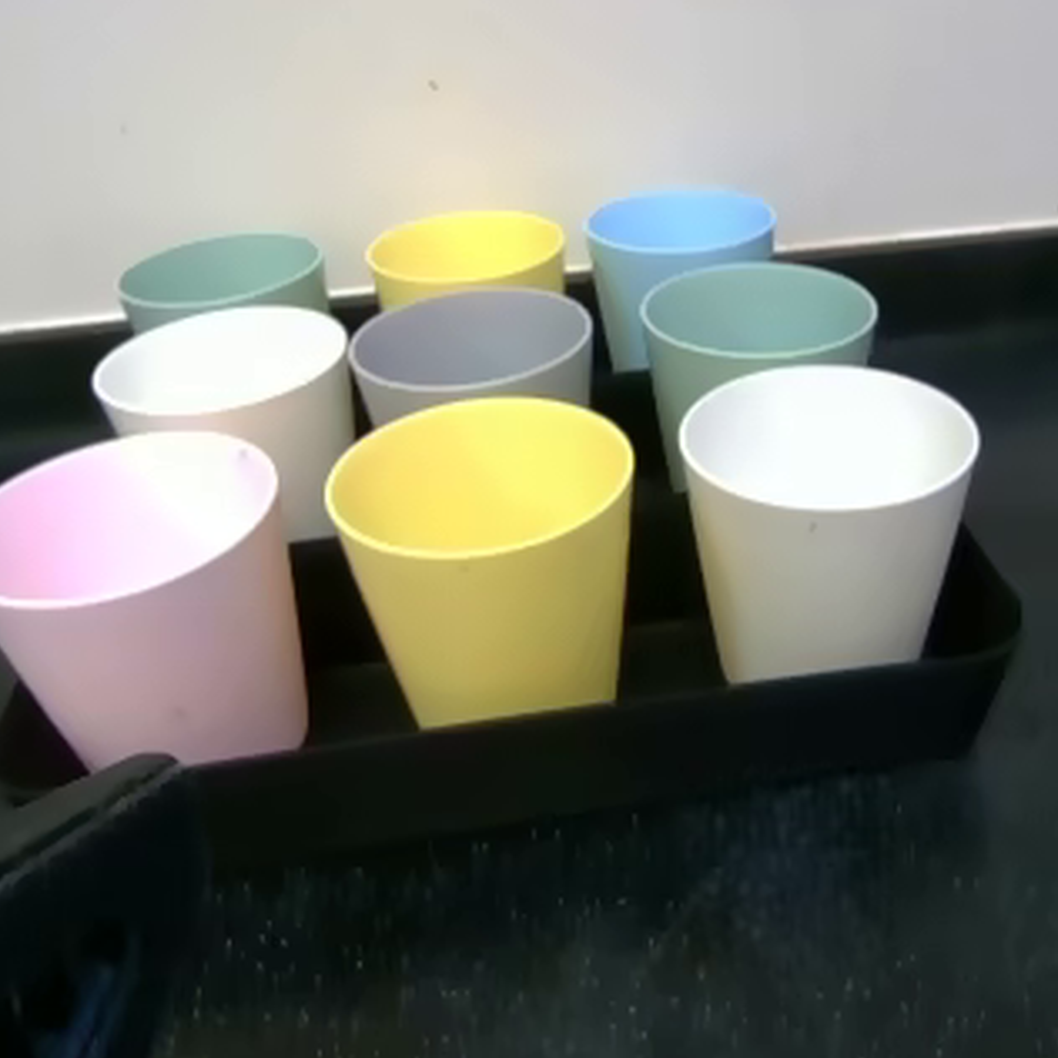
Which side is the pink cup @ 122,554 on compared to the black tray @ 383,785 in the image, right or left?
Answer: left
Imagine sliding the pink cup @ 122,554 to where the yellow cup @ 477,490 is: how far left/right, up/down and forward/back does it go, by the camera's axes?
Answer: right 9.3cm / up 1.7cm / forward 0.5cm
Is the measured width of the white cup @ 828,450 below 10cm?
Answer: yep
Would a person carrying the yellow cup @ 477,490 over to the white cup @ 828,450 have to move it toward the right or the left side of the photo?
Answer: right
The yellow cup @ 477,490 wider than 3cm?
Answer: yep
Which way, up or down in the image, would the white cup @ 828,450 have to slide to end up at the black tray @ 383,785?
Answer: down
